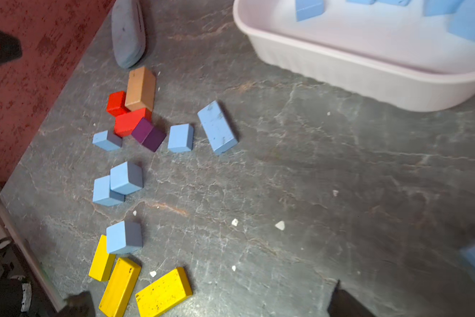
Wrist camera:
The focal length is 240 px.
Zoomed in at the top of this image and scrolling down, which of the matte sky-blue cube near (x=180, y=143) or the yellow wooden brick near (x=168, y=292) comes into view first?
the matte sky-blue cube
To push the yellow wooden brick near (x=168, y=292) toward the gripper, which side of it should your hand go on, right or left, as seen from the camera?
left
